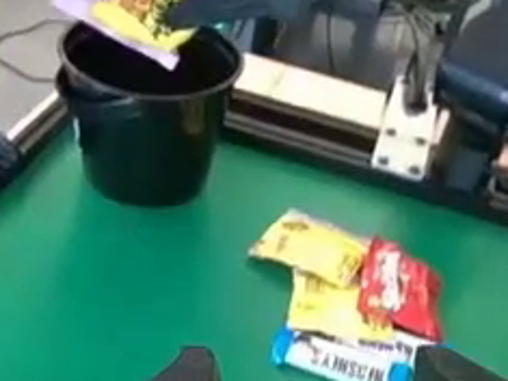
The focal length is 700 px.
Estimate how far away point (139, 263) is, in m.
0.54
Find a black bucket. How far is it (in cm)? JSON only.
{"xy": [143, 109], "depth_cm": 50.8}
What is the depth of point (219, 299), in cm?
52.7
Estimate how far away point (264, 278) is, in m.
0.55
